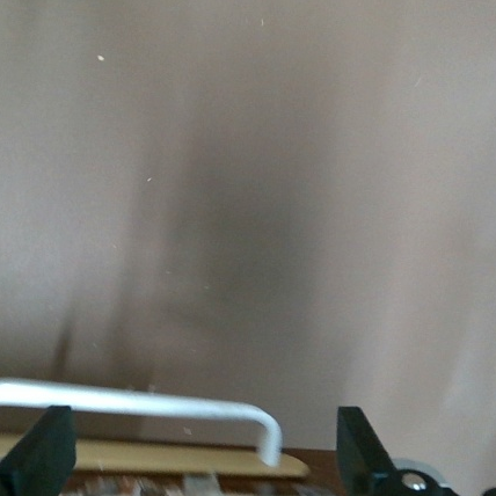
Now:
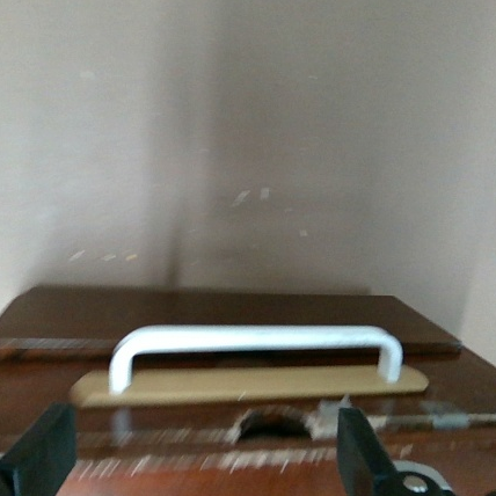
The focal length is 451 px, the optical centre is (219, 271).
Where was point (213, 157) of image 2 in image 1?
[107, 356]
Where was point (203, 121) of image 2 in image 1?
[101, 322]
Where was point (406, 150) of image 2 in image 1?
[291, 364]
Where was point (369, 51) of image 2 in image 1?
[260, 277]
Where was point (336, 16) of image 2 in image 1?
[233, 246]
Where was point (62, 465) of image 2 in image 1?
on the gripper
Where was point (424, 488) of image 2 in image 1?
on the gripper
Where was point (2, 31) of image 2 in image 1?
out of view
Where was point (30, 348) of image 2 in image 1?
out of view
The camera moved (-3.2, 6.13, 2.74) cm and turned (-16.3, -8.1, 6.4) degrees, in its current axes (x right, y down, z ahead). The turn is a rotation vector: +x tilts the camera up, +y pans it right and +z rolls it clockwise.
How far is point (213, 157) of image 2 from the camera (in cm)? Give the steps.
Same point in image 1: (107, 356)
Lens distortion: small
Corrected for the turn = (107, 356) rotated by (16.3, 8.1, -6.4) degrees = (177, 234)
Parallax in y = 234 − 157 = 77 px
Pixels from centre = 234 − 271 = -37 px
Depth = (focal length × move down − pixels from centre × move ahead) / parallax = (451 × 6.13 − (-37) × 2.74) / 77 = (2764.63 − (-101.38)) / 77 = 2866.01 / 77 = 37.2 cm
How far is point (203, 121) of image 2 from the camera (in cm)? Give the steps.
Same point in image 1: (101, 322)
Lens distortion: small
Corrected for the turn = (101, 322) rotated by (16.3, 8.1, -6.4) degrees = (166, 202)
Parallax in y = 202 − 121 = 81 px
Pixels from centre = 202 − 271 = -69 px
Depth = (focal length × move down − pixels from centre × move ahead) / parallax = (451 × 6.13 − (-69) × 2.74) / 81 = (2764.63 − (-189.06)) / 81 = 2953.69 / 81 = 36.5 cm
